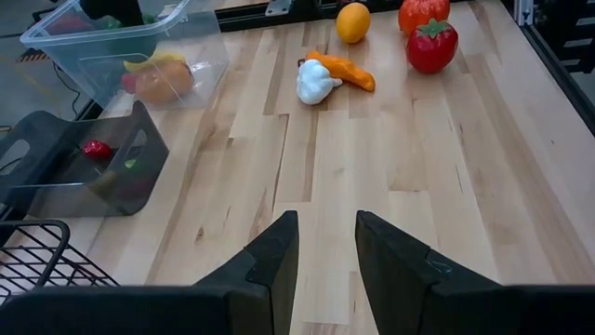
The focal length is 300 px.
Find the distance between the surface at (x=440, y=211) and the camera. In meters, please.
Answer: around 0.314 m
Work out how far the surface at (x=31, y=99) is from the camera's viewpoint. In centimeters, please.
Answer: around 245.7 cm
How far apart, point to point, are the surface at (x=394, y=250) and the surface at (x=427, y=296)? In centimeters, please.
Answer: around 1.7 cm
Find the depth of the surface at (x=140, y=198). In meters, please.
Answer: around 0.383 m
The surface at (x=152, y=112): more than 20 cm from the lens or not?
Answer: yep
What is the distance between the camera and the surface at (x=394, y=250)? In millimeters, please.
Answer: around 73 mm
